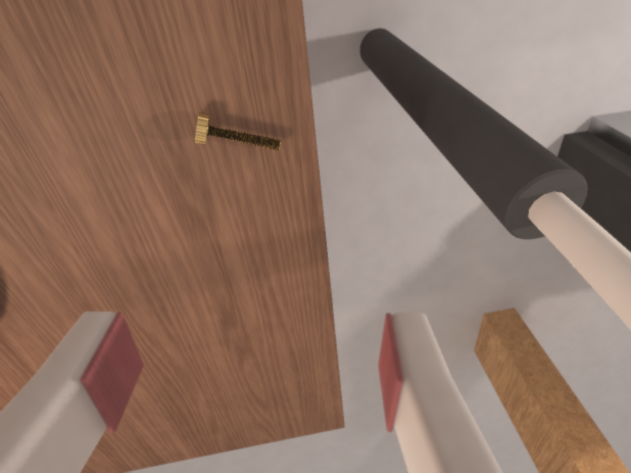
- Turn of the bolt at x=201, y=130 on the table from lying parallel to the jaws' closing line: 16 degrees
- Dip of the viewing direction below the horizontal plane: 51 degrees
